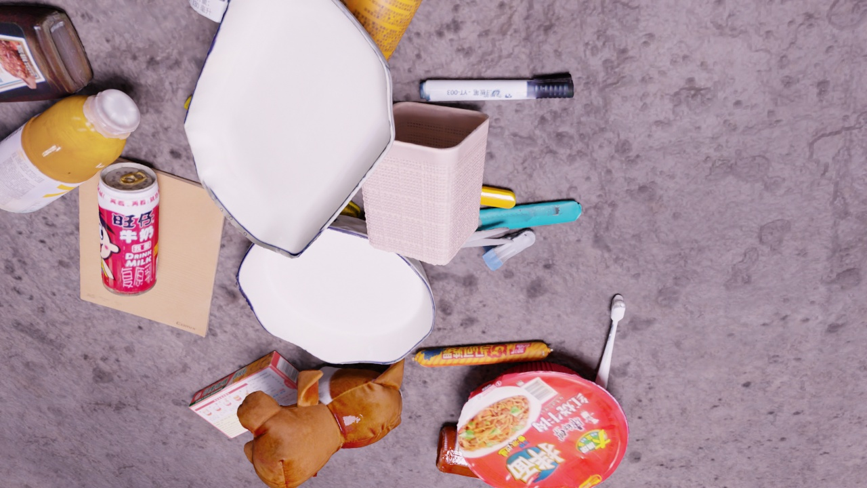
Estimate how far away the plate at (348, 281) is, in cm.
64.8
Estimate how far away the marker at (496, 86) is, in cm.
52.7
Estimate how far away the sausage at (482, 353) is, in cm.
71.7
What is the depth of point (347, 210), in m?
0.583
